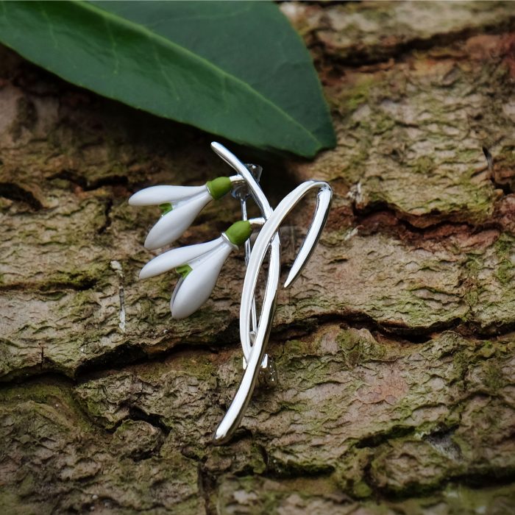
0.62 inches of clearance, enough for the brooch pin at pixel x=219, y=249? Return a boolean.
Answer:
False
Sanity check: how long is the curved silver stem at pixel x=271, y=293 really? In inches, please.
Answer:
1.6 inches
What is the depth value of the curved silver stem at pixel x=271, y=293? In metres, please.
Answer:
0.141 metres
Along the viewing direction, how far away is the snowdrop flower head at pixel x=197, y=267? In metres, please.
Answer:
0.146 metres
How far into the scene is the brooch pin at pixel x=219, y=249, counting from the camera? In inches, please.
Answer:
5.8 inches
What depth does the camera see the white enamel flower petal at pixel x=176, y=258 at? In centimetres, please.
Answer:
14.6 centimetres
